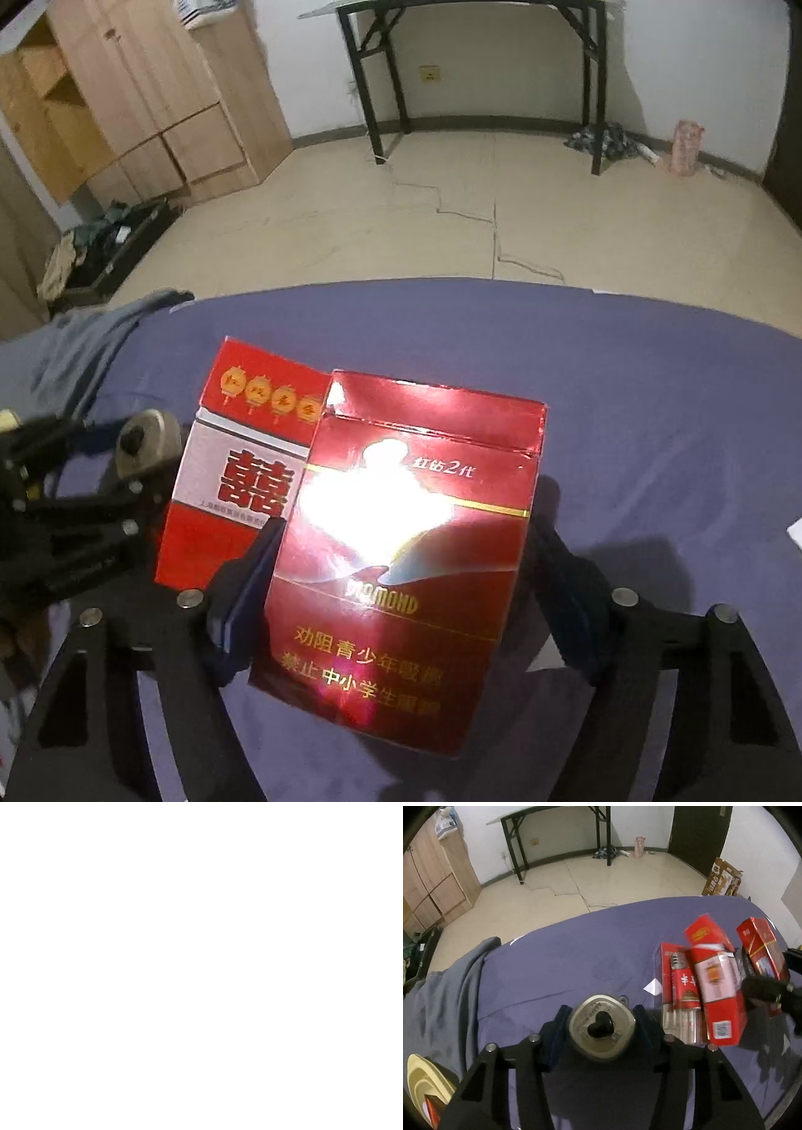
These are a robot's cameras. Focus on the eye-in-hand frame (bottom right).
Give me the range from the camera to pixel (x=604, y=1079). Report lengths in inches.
4.2 inches from the camera.
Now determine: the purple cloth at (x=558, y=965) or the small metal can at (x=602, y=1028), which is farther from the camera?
My answer is the purple cloth.
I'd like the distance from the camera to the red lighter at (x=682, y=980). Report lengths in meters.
0.108 meters, roughly.
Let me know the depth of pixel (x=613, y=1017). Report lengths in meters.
0.101 meters or so.
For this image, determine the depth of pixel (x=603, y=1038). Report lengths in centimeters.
It's 9.6 centimeters away.
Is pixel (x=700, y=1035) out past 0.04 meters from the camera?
Yep
